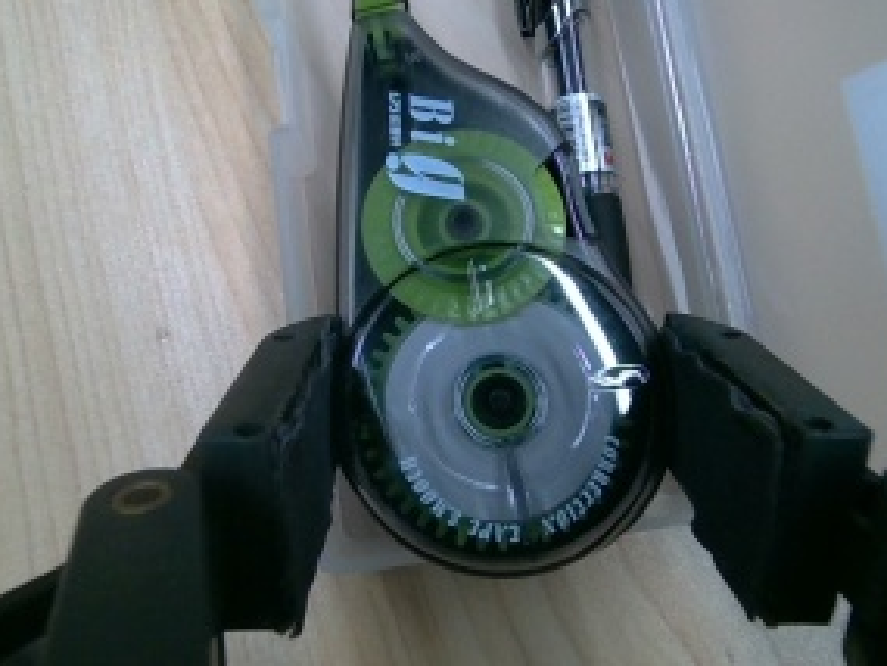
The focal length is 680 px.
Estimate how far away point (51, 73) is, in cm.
13.6
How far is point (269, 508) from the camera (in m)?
0.07
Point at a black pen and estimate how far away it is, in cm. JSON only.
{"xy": [555, 1], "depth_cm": 13.0}
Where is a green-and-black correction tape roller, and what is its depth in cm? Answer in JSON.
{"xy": [502, 462], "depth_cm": 8.5}
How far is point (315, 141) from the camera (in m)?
0.14
